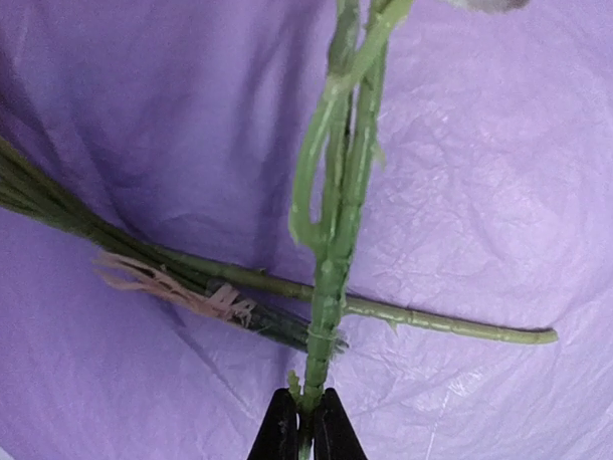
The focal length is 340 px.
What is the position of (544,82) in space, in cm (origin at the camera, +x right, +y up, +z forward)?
(7.3, 4.5, 8.1)

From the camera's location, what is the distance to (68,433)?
0.454 ft

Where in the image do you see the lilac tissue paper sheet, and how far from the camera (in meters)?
[481, 169], 0.090 meters

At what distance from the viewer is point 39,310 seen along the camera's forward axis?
0.111 m

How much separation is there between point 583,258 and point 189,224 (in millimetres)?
138

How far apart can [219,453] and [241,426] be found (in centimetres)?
2.7

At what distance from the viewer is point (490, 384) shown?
116 millimetres

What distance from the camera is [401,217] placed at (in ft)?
0.312

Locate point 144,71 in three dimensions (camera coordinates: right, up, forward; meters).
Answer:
(-0.046, 0.045, 0.082)

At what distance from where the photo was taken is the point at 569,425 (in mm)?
128

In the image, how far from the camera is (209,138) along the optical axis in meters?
0.088

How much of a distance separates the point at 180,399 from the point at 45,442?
14.0 cm

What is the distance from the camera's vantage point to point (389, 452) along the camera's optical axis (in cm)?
12.9

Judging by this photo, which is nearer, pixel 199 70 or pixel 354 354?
pixel 199 70

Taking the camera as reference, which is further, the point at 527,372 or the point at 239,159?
the point at 527,372

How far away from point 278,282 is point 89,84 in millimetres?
85

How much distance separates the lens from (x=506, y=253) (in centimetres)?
9.8
